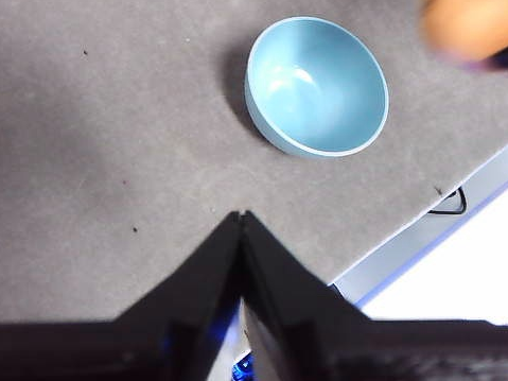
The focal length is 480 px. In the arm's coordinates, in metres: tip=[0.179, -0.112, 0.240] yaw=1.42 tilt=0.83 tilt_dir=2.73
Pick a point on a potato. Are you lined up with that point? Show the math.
Potato: at (491, 4)
Spot straight below the gripper: (149, 316)
Error right in the image ≈ 0.099 m
Error up in the image ≈ 0.096 m
Image right, in the arm's axes = (cos(yaw), sin(yaw)) = (cos(1.42), sin(1.42)) = (0.150, 0.989)
Image up, in the arm's axes = (-sin(yaw), cos(yaw)) = (-0.989, 0.150)
Move = error right × image right + error up × image up = 0.099 × (0.150, 0.989) + 0.096 × (-0.989, 0.150) = (-0.080, 0.112) m
Target = tip + move = (0.179, -0.112) + (-0.080, 0.112) = (0.099, 0.000) m
Distance to move = √((-0.080)² + 0.112²) = 0.138 m
Lined up (within 0.02 m)? 0.138 ≥ 0.02, so no
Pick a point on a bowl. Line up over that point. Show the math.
Bowl: at (317, 87)
Spot straight below the gripper: (149, 316)
Error right in the image ≈ 0.131 m
Error up in the image ≈ 0.189 m
Image right, in the arm's axes = (cos(yaw), sin(yaw)) = (cos(1.42), sin(1.42)) = (0.150, 0.989)
Image up, in the arm's axes = (-sin(yaw), cos(yaw)) = (-0.989, 0.150)
Move = error right × image right + error up × image up = 0.131 × (0.150, 0.989) + 0.189 × (-0.989, 0.150) = (-0.167, 0.158) m
Target = tip + move = (0.179, -0.112) + (-0.167, 0.158) = (0.012, 0.046) m
Distance to move = √((-0.167)² + 0.158²) = 0.230 m
Lined up to begin with (within 0.02 m)? 0.230 ≥ 0.02, so no
